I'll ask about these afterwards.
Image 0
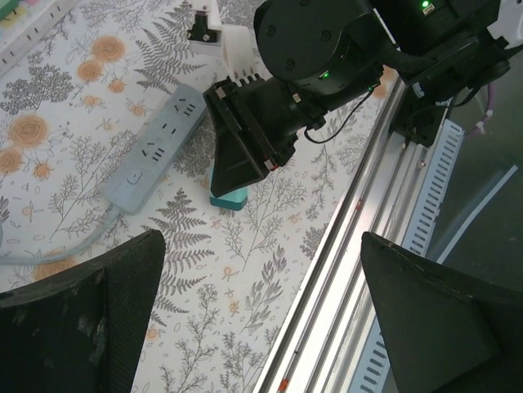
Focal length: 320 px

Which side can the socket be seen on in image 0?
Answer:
left
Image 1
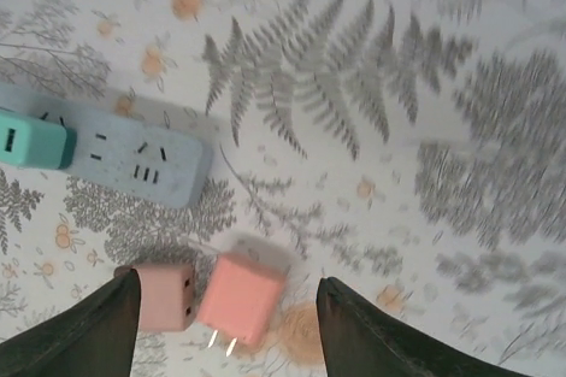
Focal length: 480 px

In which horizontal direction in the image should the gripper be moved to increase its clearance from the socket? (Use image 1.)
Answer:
right
